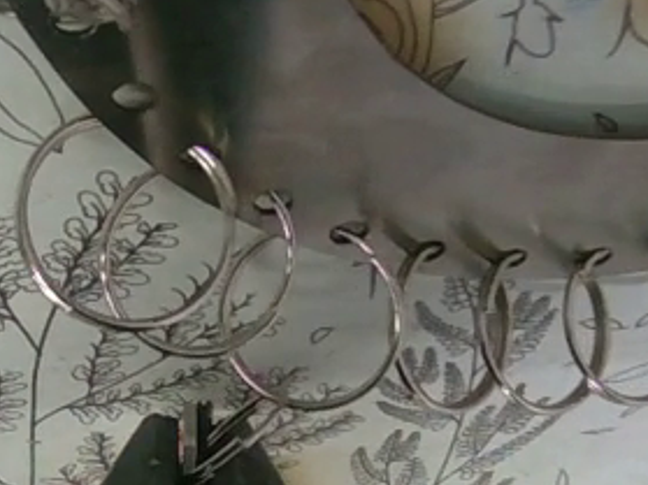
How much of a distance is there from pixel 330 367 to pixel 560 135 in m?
0.054

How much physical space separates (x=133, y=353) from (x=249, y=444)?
2.7cm

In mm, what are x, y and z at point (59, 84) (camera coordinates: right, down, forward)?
(-27, -16, 99)

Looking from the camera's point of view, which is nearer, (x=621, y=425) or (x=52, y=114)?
(x=52, y=114)

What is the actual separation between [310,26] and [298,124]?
0.044ft

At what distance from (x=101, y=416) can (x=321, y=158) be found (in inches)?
2.54

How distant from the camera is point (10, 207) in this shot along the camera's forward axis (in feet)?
0.367

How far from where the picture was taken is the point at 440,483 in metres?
0.195

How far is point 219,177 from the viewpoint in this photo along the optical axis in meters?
0.109

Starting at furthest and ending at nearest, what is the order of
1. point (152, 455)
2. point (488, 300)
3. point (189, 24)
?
point (488, 300), point (152, 455), point (189, 24)

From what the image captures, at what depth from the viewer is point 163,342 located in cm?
13.8

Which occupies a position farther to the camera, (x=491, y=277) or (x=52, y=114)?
(x=491, y=277)

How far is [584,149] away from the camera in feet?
0.391

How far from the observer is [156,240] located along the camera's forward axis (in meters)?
0.121

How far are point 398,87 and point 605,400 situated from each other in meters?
0.093

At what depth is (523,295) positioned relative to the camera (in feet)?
0.478

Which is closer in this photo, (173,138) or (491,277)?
(173,138)

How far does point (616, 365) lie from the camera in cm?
16.7

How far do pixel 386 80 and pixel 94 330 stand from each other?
56 mm

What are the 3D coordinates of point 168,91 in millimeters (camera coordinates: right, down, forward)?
(-16, -15, 100)

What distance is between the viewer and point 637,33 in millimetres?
109

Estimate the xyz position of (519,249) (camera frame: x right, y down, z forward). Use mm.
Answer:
(25, 1, 134)

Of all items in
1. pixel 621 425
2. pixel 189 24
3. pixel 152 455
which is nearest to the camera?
pixel 189 24
